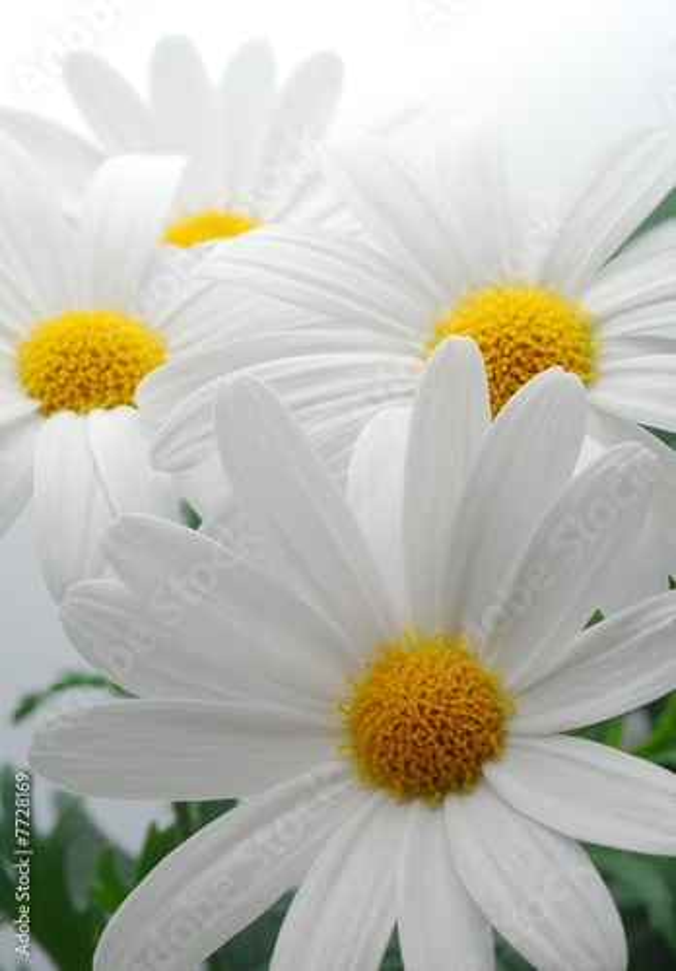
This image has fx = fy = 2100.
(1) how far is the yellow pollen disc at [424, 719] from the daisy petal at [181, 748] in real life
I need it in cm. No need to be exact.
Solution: 2 centimetres or so.
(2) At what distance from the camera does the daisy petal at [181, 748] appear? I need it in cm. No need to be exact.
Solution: Somewhere near 18 centimetres.
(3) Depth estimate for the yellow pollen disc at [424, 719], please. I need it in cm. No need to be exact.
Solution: I'd estimate 18 centimetres.
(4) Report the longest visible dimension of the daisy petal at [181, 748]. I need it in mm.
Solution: Somewhere around 26 millimetres.
